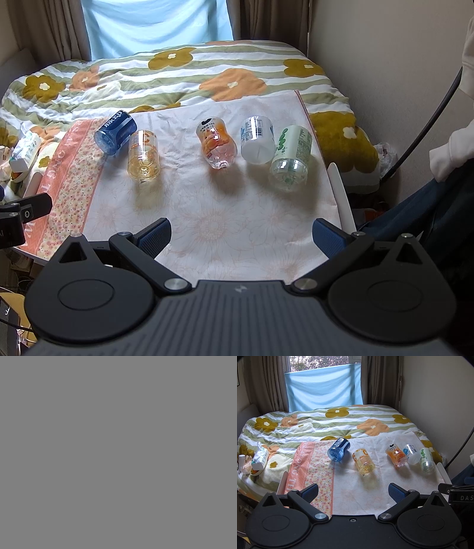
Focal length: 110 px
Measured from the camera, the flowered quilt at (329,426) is ninety-eight centimetres away.
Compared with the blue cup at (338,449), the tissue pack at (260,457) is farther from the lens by sixteen centimetres.
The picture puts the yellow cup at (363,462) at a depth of thirty-seven centimetres.
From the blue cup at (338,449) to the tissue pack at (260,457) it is sixty-two centimetres.
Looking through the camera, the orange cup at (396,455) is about thirty-nine centimetres away.
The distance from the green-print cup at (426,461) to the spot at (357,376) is one hundred fifty-one centimetres.
